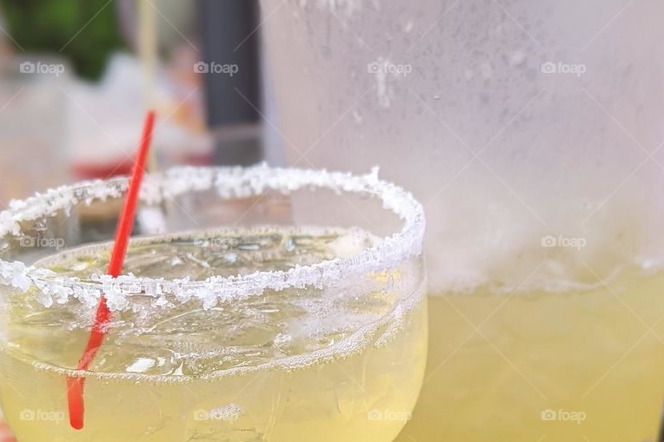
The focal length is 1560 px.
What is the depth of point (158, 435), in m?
0.39
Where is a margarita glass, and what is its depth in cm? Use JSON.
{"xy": [218, 437], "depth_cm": 38.5}
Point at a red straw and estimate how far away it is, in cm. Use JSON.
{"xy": [109, 270], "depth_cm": 40.2}
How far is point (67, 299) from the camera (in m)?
0.37
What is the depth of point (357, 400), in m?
0.40
